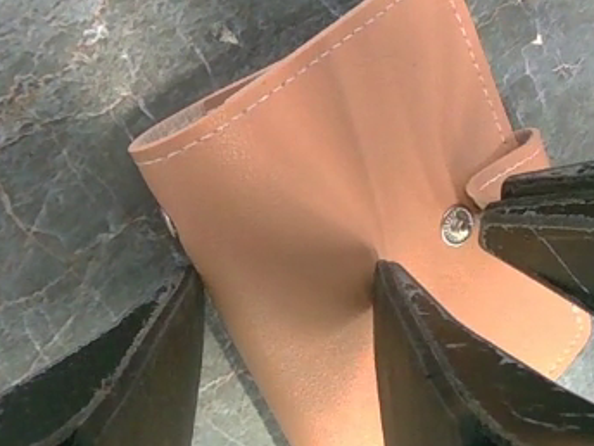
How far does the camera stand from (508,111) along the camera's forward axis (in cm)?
17.8

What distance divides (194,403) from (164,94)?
2.27 inches

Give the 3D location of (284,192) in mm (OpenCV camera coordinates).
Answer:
(-2, -6, 137)

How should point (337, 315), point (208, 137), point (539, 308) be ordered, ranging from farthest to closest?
point (539, 308) → point (337, 315) → point (208, 137)

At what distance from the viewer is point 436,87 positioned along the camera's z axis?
14.9 cm

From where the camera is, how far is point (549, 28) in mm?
179

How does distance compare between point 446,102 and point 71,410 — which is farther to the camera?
point 446,102

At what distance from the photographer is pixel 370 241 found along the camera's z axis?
0.149 meters

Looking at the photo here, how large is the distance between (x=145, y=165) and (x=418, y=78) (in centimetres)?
5.6

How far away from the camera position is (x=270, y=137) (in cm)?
13.2

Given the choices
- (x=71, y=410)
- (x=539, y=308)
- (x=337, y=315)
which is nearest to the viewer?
(x=71, y=410)

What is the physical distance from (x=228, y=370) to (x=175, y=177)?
52 mm

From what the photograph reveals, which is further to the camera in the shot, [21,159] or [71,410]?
[21,159]

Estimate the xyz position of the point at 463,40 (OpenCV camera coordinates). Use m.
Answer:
(0.034, -0.037, 0.151)

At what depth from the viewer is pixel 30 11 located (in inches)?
5.07

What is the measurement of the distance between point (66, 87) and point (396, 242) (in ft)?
0.232

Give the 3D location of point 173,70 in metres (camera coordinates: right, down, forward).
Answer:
(-0.024, -0.029, 0.142)

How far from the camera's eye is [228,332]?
0.151 meters

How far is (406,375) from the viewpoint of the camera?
0.102 meters

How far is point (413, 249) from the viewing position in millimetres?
155

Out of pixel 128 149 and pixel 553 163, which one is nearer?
pixel 128 149

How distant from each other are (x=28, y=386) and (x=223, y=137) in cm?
5.5

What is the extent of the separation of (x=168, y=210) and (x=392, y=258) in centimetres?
4.7
